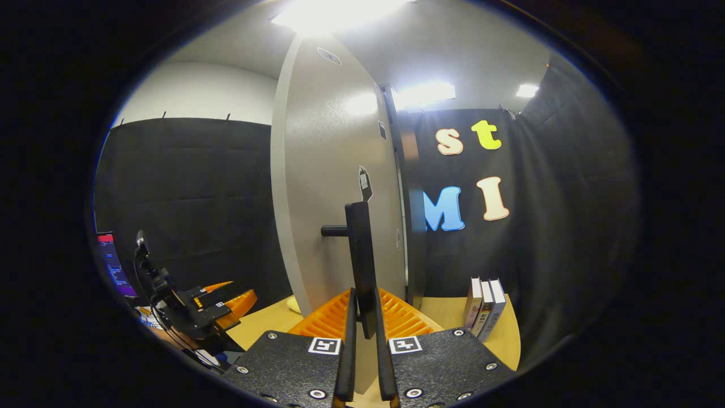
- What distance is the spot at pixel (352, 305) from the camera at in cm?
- About 11.0 cm
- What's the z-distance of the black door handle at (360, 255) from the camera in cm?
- About 12.4 cm
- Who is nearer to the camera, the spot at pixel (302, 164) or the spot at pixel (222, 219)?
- The spot at pixel (302, 164)
